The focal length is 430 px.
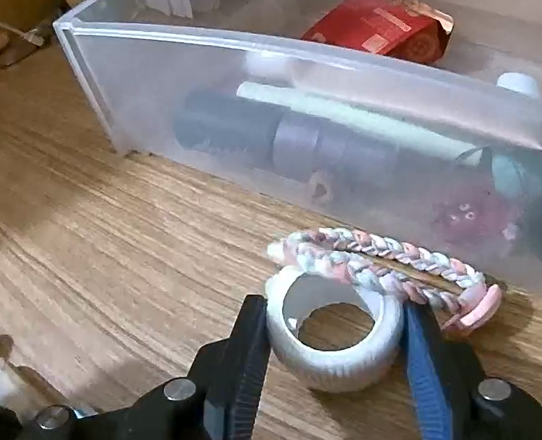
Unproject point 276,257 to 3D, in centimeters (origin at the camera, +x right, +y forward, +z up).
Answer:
(0.2, 13.1, -1.1)

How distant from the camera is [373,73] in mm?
92

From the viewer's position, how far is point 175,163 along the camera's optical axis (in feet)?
0.65

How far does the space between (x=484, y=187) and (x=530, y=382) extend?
64 millimetres

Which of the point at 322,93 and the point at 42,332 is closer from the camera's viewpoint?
the point at 322,93

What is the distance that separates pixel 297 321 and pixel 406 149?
0.06 meters

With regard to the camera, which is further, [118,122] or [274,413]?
[118,122]

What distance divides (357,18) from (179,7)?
9.2 cm

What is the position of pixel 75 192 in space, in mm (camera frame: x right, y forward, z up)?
(-99, 200, 13)

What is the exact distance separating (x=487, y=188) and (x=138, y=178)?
0.15 meters

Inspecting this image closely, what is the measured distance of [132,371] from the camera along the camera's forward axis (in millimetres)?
136

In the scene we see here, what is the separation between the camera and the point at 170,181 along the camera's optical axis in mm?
191

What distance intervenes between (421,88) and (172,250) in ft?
0.37

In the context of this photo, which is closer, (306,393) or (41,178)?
(306,393)

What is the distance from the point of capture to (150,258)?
0.17m

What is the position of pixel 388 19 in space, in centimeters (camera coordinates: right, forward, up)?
(5.6, 19.1, 10.0)

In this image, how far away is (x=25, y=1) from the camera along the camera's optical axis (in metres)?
0.37

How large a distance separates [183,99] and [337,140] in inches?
2.39

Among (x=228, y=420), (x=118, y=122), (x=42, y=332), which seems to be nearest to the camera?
(x=228, y=420)

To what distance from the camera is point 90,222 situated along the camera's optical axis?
0.606 feet

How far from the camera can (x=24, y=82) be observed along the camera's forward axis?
11.83 inches

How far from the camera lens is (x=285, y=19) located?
26.0cm

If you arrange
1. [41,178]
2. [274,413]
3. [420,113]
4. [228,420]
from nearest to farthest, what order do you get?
[228,420]
[420,113]
[274,413]
[41,178]
